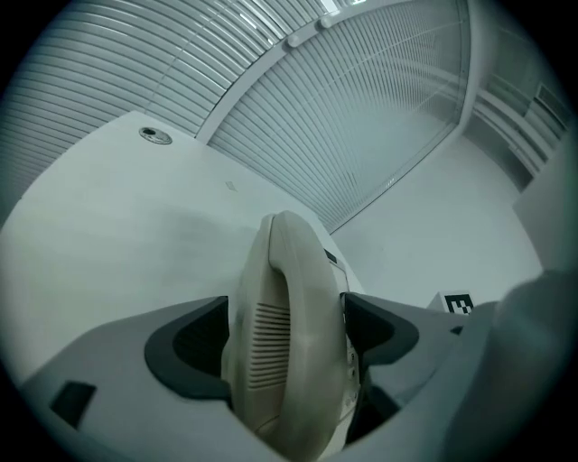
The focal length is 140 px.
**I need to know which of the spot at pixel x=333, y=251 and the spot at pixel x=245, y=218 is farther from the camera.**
spot at pixel x=333, y=251

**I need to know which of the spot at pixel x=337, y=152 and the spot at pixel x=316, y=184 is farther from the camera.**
spot at pixel x=316, y=184

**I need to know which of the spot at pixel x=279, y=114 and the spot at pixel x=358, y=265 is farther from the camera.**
spot at pixel x=358, y=265

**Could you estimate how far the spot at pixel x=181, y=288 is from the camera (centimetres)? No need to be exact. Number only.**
9

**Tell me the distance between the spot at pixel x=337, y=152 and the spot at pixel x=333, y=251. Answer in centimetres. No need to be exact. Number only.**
42

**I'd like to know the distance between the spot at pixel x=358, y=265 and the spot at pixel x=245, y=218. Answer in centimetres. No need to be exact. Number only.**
110

